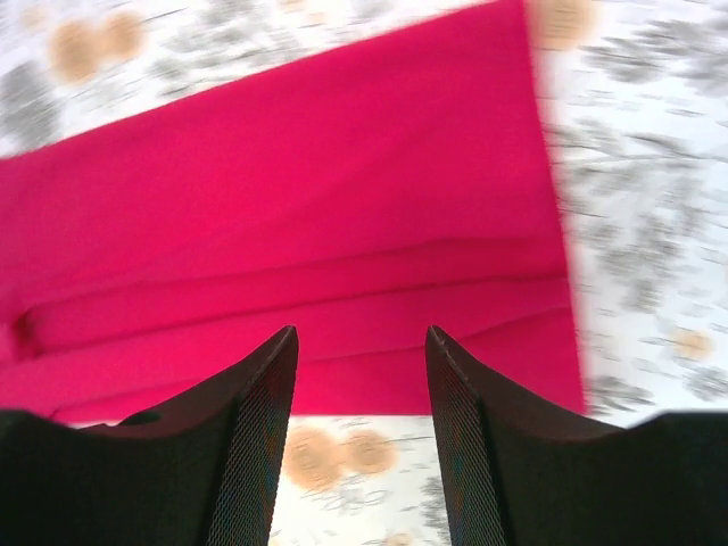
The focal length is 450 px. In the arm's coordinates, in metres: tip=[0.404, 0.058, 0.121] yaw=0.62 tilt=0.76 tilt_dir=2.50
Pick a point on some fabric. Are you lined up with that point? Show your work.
Fabric: pixel (355, 193)
Where the gripper would land if lowered straight down: (417, 282)
Error right in the picture ≈ -0.035 m
Error up in the picture ≈ 0.049 m
Picture right, in the arm's axes = (cos(yaw), sin(yaw)) = (cos(0.62), sin(0.62)) = (0.814, 0.581)
Picture up, in the arm's axes = (-sin(yaw), cos(yaw)) = (-0.581, 0.814)
Move = error right × picture right + error up × picture up = -0.035 × (0.814, 0.581) + 0.049 × (-0.581, 0.814) = (-0.057, 0.020) m
Target = tip + move = (0.404, 0.058) + (-0.057, 0.020) = (0.347, 0.078) m
Length of the move = √((-0.057)² + 0.020²) = 0.060 m
Lined up (within 0.02 m)? 0.060 ≥ 0.02, so no
